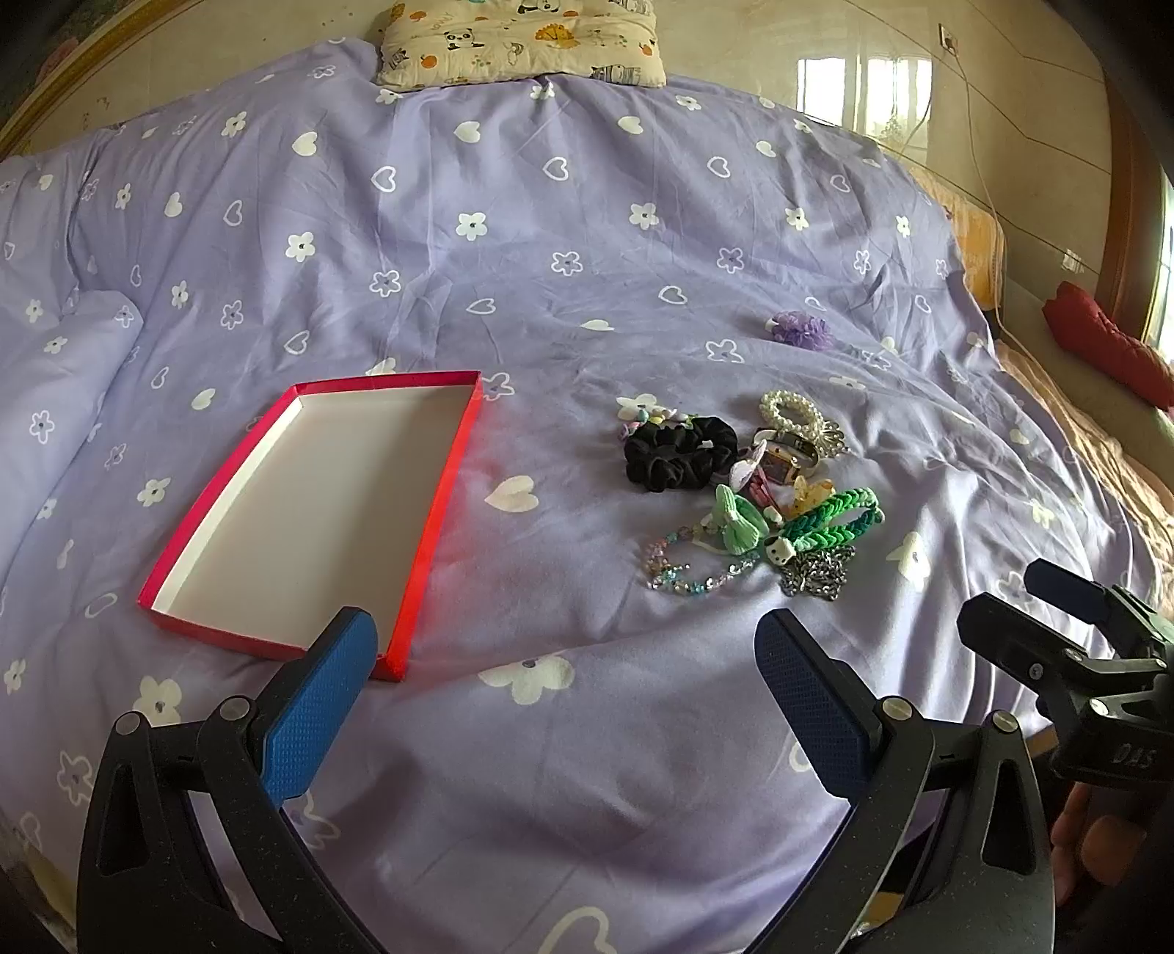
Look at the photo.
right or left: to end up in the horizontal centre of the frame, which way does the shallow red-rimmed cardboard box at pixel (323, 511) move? right
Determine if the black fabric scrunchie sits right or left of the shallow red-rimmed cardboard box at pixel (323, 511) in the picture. right
